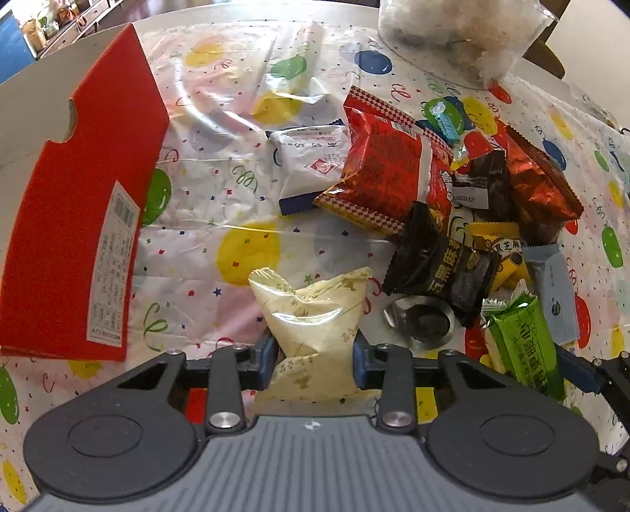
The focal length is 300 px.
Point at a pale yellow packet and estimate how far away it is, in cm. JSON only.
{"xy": [314, 322], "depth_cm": 12.9}
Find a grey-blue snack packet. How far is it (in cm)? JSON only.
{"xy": [545, 262], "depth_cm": 17.7}
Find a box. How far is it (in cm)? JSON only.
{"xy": [84, 118], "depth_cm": 10.5}
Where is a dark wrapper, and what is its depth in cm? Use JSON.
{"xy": [429, 264], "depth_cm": 15.5}
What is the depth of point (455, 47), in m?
0.255
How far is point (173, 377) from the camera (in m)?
0.077
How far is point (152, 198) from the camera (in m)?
0.194
